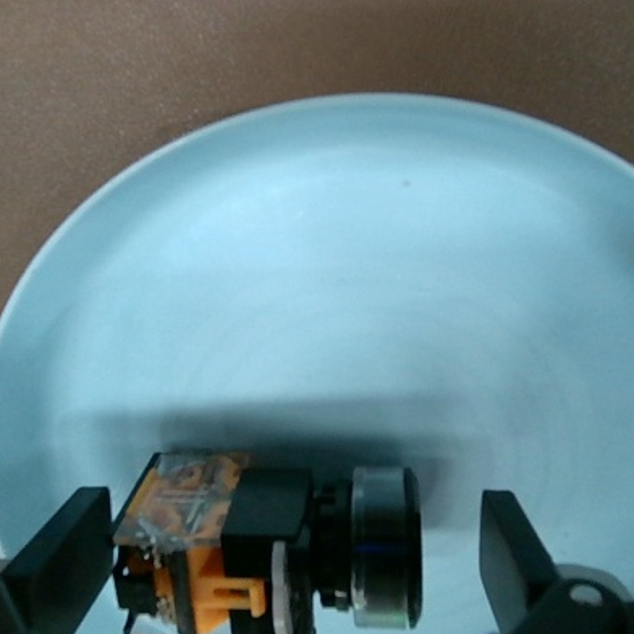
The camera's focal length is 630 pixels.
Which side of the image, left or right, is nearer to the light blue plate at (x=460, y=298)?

Right

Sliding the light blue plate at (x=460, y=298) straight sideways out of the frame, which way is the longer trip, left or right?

Left

